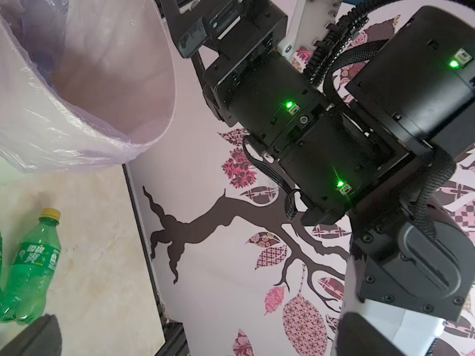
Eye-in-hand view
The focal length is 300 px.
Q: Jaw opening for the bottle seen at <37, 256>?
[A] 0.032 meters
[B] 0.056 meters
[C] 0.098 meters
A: B
